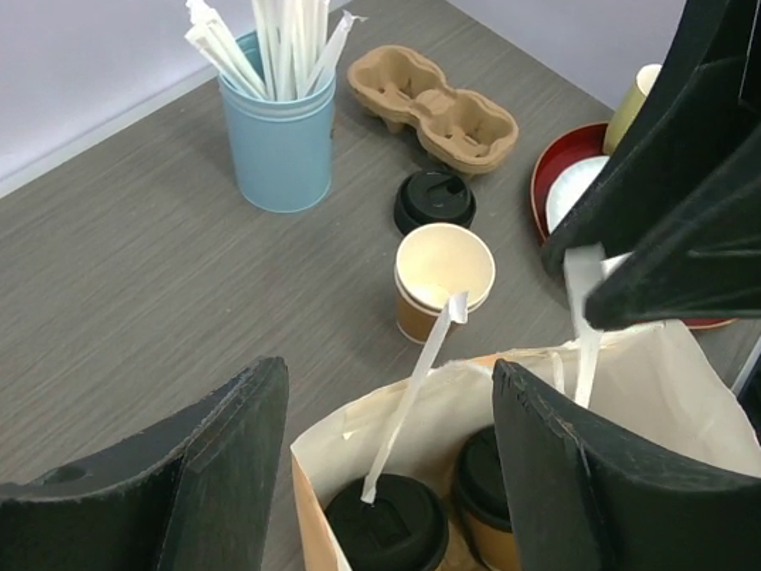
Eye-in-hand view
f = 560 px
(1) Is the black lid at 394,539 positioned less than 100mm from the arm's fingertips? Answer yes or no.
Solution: No.
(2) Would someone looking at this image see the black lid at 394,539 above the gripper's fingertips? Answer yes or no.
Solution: No.
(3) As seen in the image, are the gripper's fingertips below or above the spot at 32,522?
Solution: Above.
